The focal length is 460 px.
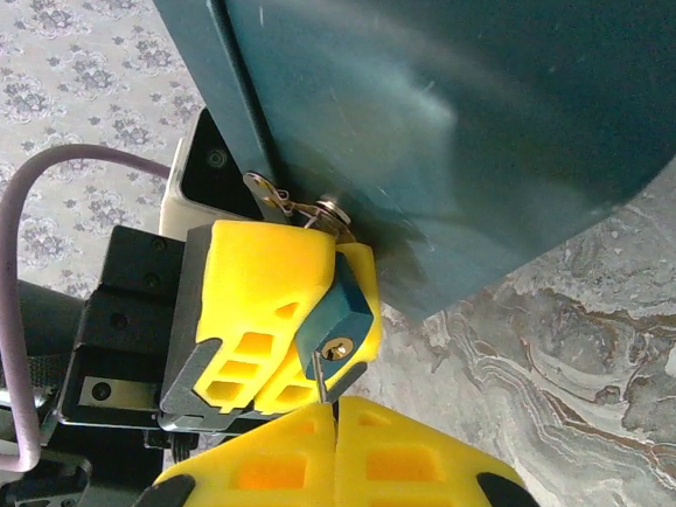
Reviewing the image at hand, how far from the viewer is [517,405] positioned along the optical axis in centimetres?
19.8

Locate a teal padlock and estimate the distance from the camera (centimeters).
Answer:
(346,301), 10.6 centimeters

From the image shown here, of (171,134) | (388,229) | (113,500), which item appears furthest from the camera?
(171,134)

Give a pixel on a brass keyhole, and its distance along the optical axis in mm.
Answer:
[336,347], 113 mm

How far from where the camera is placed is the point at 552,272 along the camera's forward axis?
19.9 cm

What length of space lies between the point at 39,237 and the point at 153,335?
53.8 centimetres

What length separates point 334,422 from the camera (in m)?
0.08

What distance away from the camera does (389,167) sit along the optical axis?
0.08 metres

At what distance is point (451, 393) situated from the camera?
23.8 centimetres

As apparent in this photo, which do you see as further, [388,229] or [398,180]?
[388,229]

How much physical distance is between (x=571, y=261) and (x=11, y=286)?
21.4 cm

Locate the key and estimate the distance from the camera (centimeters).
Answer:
(322, 382), 11.5 centimeters

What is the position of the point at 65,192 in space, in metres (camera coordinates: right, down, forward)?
(-0.361, -0.081, 0.593)

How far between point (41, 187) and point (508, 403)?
617 millimetres

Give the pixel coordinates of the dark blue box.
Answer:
(457, 101)

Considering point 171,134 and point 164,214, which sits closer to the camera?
point 164,214

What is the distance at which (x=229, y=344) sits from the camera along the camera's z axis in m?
0.12

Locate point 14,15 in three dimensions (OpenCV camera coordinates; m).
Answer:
(-0.413, -0.304, 0.568)

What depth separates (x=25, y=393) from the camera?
0.539ft

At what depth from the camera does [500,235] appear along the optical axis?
0.08 meters

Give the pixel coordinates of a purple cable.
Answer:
(5, 237)
